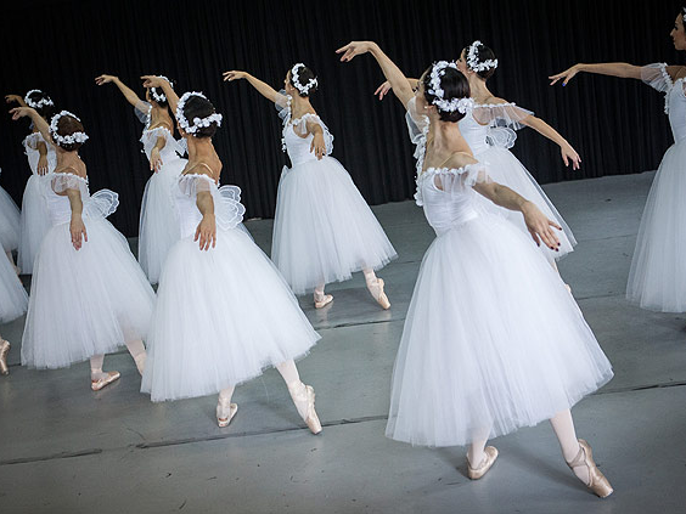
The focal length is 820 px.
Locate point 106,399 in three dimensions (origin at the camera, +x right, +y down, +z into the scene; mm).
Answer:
(-1231, 741, 4282)

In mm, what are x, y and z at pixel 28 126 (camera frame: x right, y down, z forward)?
(-3617, -1498, 9473)

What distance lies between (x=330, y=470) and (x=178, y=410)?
3.84 ft

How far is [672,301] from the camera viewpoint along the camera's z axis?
3.77 m

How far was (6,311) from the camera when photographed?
517 cm

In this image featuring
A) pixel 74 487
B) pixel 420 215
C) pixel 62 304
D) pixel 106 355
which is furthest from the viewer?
pixel 420 215

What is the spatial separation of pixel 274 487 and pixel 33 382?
2304 mm

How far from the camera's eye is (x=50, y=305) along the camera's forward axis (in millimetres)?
4308

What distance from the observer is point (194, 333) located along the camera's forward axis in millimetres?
3469

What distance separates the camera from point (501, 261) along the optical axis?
2.64 m

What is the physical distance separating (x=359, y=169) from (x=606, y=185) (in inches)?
105

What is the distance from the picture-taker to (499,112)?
4.36 metres

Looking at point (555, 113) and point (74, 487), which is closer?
point (74, 487)

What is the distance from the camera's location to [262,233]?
8.29 metres

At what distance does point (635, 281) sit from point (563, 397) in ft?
5.53

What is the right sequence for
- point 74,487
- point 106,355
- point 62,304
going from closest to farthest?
point 74,487 < point 62,304 < point 106,355

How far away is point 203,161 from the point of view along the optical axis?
138 inches

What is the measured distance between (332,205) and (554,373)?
2.83 m

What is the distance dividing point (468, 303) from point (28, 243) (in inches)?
228

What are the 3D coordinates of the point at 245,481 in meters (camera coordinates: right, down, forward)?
(-0.37, 0.85, 3.11)

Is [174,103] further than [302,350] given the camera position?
Yes

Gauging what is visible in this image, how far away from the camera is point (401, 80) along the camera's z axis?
3.74m

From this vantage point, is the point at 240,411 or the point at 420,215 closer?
the point at 240,411
